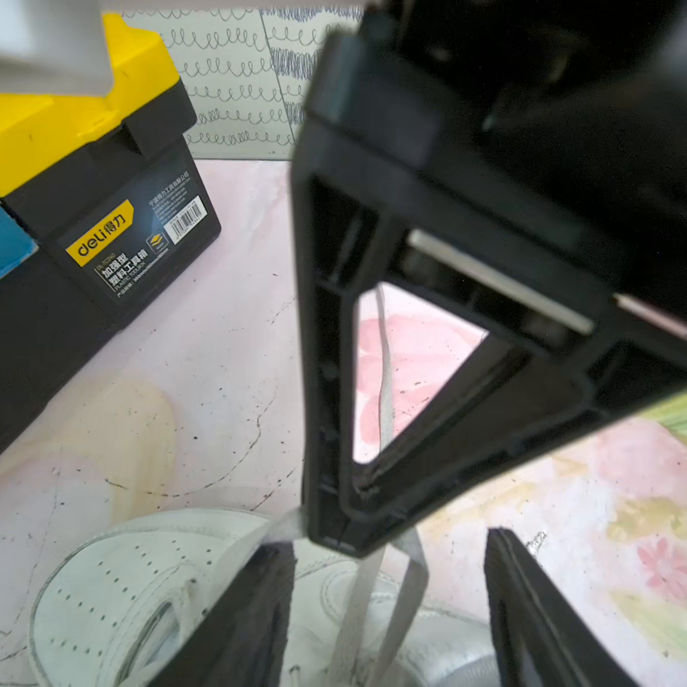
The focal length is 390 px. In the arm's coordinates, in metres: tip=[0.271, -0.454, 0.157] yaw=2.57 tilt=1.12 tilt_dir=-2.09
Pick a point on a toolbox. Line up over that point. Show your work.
Toolbox: at (31, 213)
Where the gripper would land: (389, 552)
Error right in the image ≈ -0.210 m
Error up in the image ≈ 0.172 m
Image right, in the arm's axes = (cos(yaw), sin(yaw)) = (cos(2.57), sin(2.57)) = (-0.841, 0.541)
Image up, in the arm's axes = (-sin(yaw), cos(yaw)) = (-0.541, -0.841)
Move = error right × image right + error up × image up = -0.210 × (-0.841, 0.541) + 0.172 × (-0.541, -0.841) = (0.084, -0.258) m
New position = tip + move = (0.271, -0.454) + (0.084, -0.258) = (0.355, -0.712) m
Length of the move = √(0.084² + (-0.258)²) = 0.271 m
Lined up already (within 0.02 m)? 0.271 ≥ 0.02, so no
